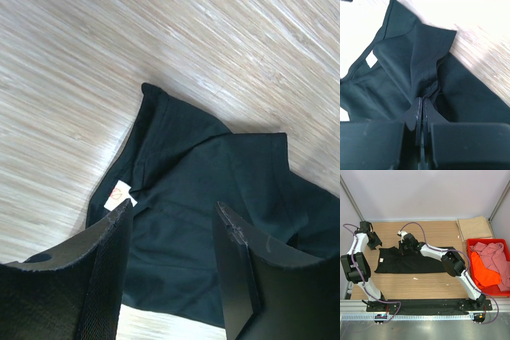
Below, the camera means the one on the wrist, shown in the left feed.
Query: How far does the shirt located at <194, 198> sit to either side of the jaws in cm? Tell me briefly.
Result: Roughly 1.7 cm to the right.
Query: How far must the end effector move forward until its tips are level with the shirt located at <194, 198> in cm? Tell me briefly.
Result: The shirt located at <194, 198>: 6.4 cm.
